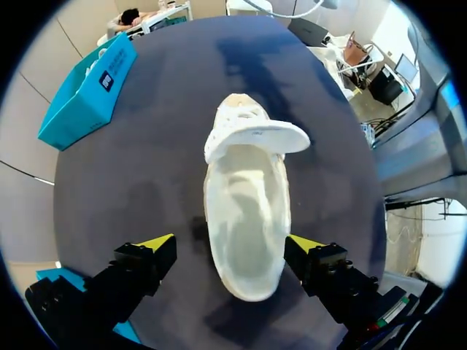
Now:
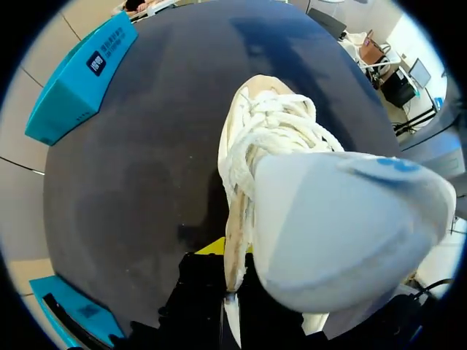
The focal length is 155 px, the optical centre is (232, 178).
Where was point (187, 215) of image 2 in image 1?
[181, 195]
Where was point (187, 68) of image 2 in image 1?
[179, 88]
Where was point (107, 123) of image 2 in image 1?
[117, 131]
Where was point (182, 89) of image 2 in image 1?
[176, 105]
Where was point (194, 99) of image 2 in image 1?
[185, 113]
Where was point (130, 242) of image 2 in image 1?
[136, 220]
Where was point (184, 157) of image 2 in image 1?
[179, 154]
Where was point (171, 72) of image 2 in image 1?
[167, 91]
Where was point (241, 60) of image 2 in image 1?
[221, 80]
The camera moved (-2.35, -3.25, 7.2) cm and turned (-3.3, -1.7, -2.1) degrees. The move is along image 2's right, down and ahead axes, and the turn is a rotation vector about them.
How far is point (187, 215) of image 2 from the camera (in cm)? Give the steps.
Match in image 1: (181, 195)
Lens distortion: small
Corrected for the turn = (181, 195) rotated by (3.3, 1.7, 2.1) degrees = (186, 184)
Parallax in y = 184 - 215 = -31 px
Pixels from centre = 184 - 178 = 6 px
Depth = (focal length × move down - pixels from centre × move ahead) / parallax = (155 × (-3.25) - 6 × 7.2) / (-31) = (-503.75 - 43.2) / (-31) = -546.95 / (-31) = 17.6 cm
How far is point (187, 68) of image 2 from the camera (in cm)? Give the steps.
Match in image 1: (179, 88)
Lens distortion: too large to triangulate
Estimated depth ≈ 21.4 cm
